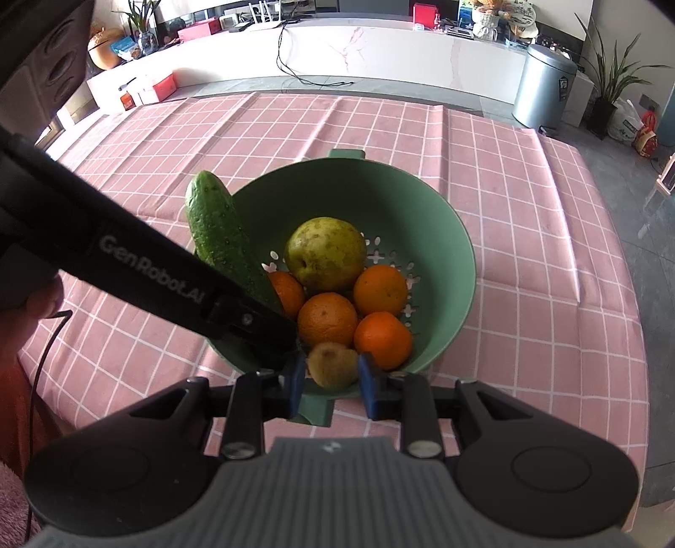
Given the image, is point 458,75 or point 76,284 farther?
point 458,75

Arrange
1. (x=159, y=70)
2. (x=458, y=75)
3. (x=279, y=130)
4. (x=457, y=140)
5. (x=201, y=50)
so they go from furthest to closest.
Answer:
(x=159, y=70)
(x=201, y=50)
(x=458, y=75)
(x=279, y=130)
(x=457, y=140)

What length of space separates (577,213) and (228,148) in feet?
1.61

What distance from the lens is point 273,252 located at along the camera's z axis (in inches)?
11.08

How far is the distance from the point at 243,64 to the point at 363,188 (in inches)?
67.63

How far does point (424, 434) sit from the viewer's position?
0.200 ft

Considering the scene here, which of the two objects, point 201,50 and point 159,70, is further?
point 159,70

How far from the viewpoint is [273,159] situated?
1.261ft

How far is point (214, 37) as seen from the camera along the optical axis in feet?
4.27

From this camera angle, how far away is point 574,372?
0.697 feet

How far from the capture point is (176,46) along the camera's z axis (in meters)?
1.35

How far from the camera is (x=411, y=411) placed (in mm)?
73

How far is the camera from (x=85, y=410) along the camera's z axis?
0.727ft

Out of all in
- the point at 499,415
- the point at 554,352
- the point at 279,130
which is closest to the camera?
the point at 499,415

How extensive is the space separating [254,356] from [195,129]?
453mm

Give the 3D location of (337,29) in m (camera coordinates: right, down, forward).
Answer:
(0.023, -1.241, 1.166)

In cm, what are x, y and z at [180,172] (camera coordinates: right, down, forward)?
(-21.5, -15.7, 38.9)

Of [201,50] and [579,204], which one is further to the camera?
[201,50]

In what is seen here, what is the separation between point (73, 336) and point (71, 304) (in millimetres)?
48

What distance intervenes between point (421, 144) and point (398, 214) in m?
0.19

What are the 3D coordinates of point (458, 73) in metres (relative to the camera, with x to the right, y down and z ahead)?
(0.617, -1.035, 1.210)

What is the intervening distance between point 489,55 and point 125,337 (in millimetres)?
1684

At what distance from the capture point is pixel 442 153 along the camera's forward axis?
1.205ft
